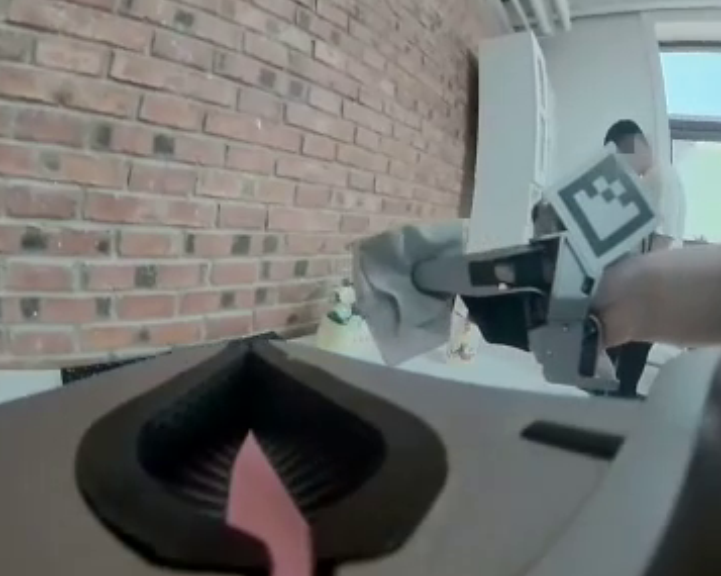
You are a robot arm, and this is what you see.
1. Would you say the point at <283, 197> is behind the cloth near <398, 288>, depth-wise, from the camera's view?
Yes
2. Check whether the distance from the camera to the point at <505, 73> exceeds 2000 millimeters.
No
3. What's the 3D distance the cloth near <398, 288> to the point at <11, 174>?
The real-world distance between the cloth near <398, 288> and the point at <11, 174> is approximately 523 millimeters.
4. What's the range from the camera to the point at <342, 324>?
In camera coordinates, the point at <342, 324> has a depth of 699 millimeters.
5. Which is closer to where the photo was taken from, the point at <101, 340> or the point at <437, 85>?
Comparing the point at <101, 340> and the point at <437, 85>, the smaller distance from the camera belongs to the point at <101, 340>.
